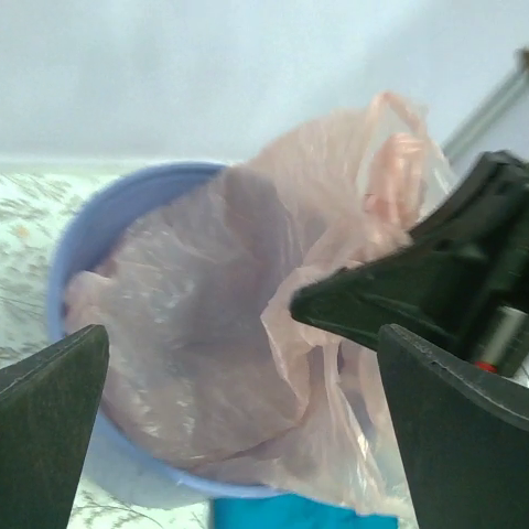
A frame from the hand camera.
Measure how far the pink bag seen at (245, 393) is from the gripper's fingertips.
A: 0.09 metres B: 0.05 metres C: 0.15 metres D: 0.03 metres
C
